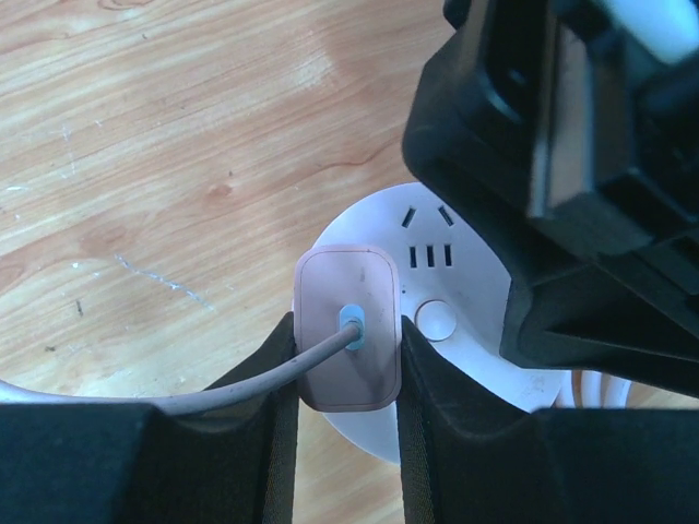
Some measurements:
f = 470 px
For this image, determine the depth of the spot at pixel <156, 149>. (in cm)
20
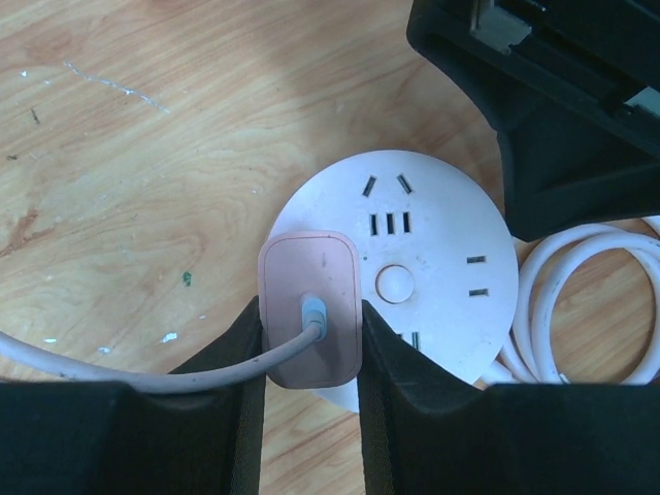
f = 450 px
For this image, determine the depth of the spot at pixel <459, 410>. (in cm)
4
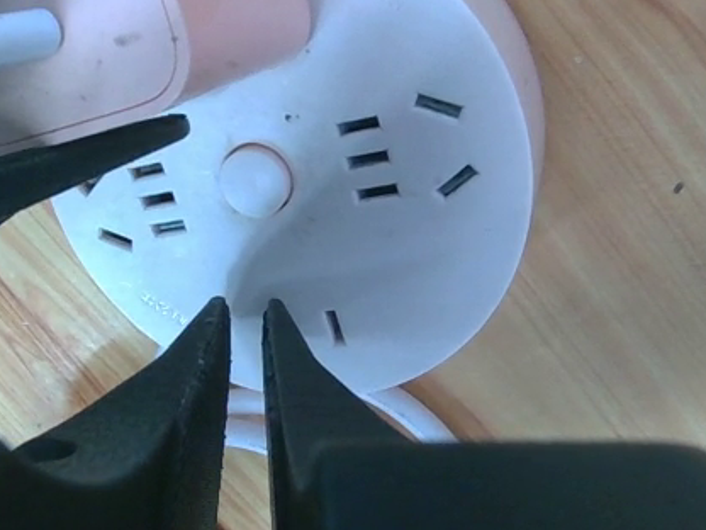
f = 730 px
For this image, determine the depth of the spot at pixel <92, 124>. (in cm)
9
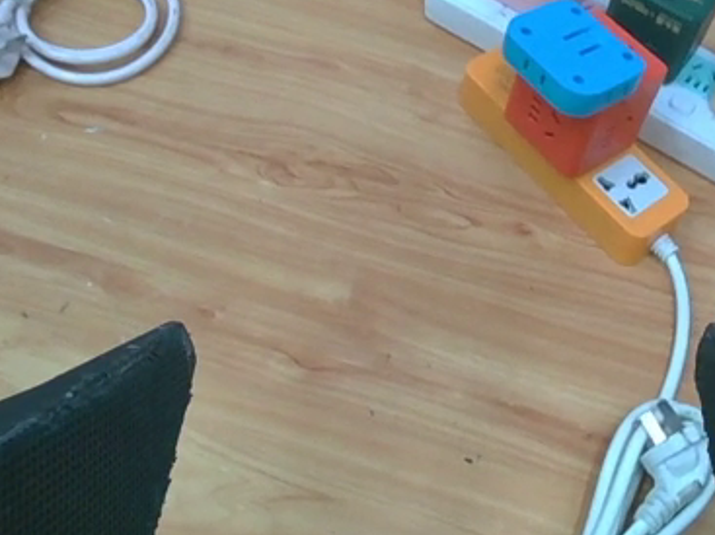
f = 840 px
For this image, determine the depth of the spot at pixel <28, 160>. (in cm)
50
